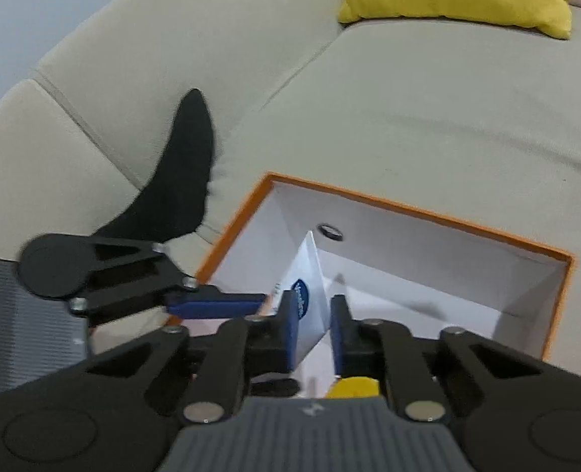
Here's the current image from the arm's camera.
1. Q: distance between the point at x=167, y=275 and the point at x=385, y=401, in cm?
16.0
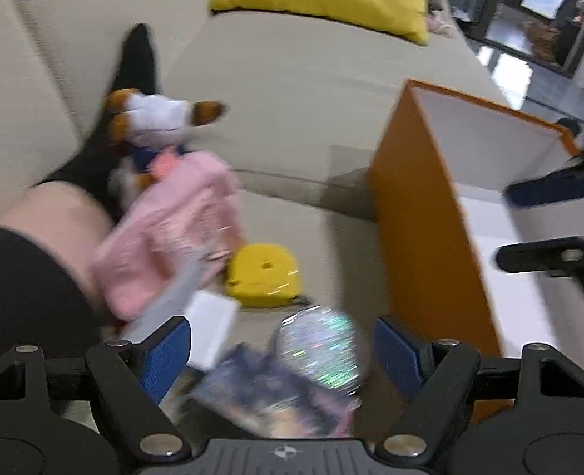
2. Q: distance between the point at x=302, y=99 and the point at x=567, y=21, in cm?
323.2
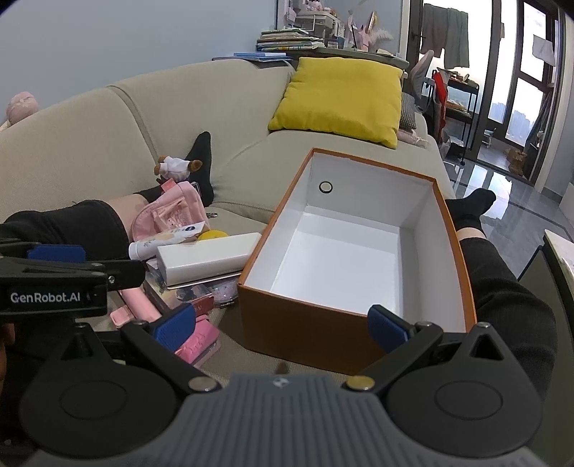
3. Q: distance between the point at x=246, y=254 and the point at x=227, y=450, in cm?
34.5
